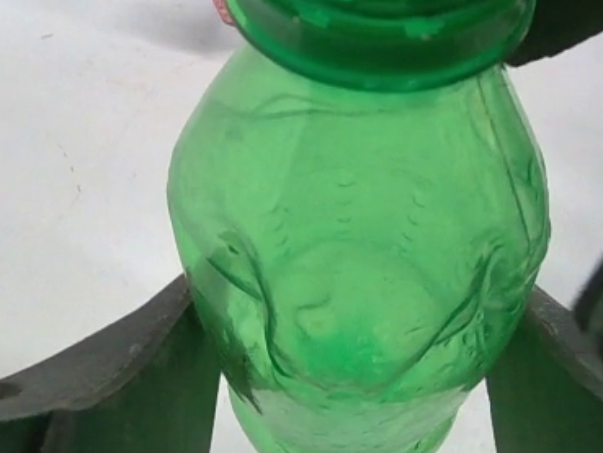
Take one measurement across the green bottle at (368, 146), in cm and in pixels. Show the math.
Real size: about 5.5 cm
Endpoints: (177, 146), (535, 146)
Apparent size = 535 - 177 = 358 px
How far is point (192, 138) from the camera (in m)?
0.096
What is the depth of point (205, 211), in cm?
9.2
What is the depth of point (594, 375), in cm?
8.3
